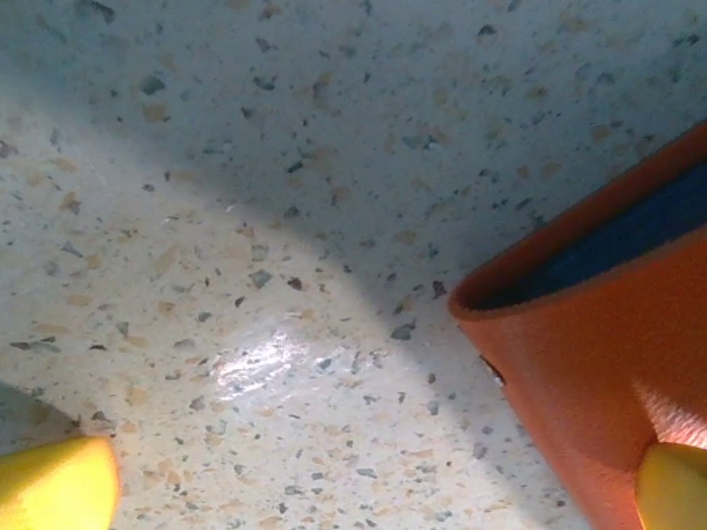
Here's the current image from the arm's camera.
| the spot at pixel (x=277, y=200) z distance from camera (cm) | 8 |
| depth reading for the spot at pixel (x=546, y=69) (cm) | 8 |
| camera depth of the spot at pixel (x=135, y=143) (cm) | 7 |
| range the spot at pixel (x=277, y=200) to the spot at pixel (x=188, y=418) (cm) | 4 |
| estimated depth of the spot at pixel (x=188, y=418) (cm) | 9 |
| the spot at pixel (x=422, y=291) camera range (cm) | 9 |
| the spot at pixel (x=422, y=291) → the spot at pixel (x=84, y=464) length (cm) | 6 |
